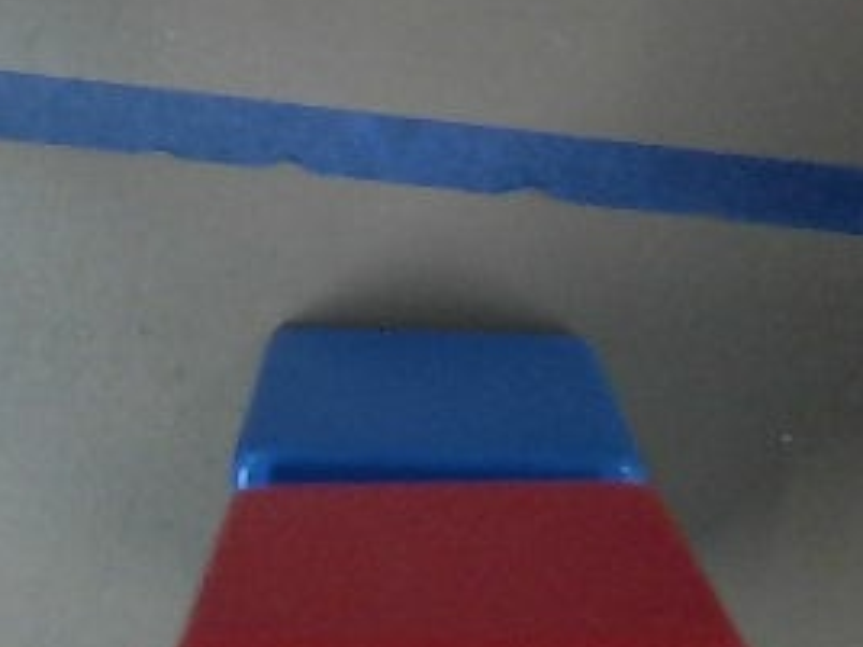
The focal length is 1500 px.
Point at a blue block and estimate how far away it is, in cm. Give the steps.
Location: (352, 403)
Endpoints: (248, 407), (612, 401)
Apparent span = √((612 - 248)² + (407 - 401)²) = 364 px
True span ≈ 4.7 cm
Depth = focal length · true span / apparent span = 1500 · 4.7 / 364 = 19.4 cm
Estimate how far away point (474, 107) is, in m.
0.213
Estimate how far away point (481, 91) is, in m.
0.212
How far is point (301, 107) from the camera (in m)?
0.214
